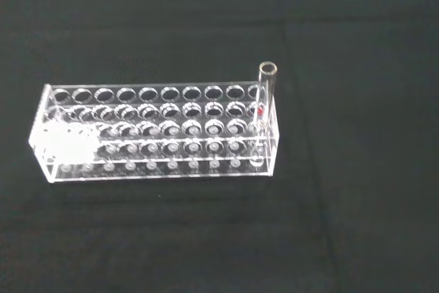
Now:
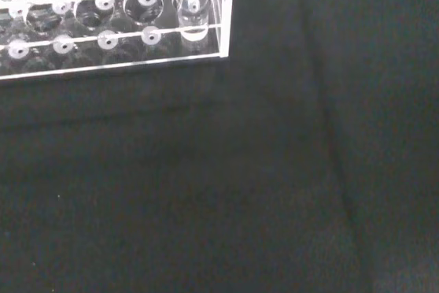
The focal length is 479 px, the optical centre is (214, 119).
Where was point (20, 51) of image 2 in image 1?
[173, 165]
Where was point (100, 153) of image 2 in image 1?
[207, 214]
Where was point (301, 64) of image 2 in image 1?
[308, 182]
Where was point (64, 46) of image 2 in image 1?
[193, 164]
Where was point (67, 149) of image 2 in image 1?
[191, 211]
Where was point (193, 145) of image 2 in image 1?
[252, 215]
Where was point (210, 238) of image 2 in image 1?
[260, 259]
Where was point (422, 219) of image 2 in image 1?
[368, 260]
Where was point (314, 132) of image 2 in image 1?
[314, 214]
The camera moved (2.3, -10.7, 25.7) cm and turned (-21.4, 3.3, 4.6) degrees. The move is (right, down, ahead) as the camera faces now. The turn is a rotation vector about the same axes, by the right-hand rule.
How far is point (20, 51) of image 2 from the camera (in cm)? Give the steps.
Same point in image 1: (173, 165)
Lens distortion: small
Corrected for the turn = (173, 165) rotated by (21.4, -3.3, -4.6) degrees = (139, -13)
Parallax in x = 139 − 20 = 119 px
Pixels from centre = 139 − 214 = -75 px
Depth = (focal length × move right − pixels from centre × move ahead) / parallax = (479 × 2.3 − (-75) × 25.7) / 119 = (1101.7 − (-1927.5)) / 119 = 3029.2 / 119 = 25.5 cm
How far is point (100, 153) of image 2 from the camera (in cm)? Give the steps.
Same point in image 1: (207, 214)
Lens distortion: small
Corrected for the turn = (207, 214) rotated by (21.4, -3.3, -4.6) degrees = (180, 35)
Parallax in y = 35 − 153 = -118 px
Pixels from centre = 35 − 119 = -84 px
Depth = (focal length × move down − pixels from centre × move ahead) / parallax = (479 × (-10.7) − (-84) × 25.7) / (-118) = (-5125.3 − (-2158.8)) / (-118) = -2966.5 / (-118) = 25.1 cm
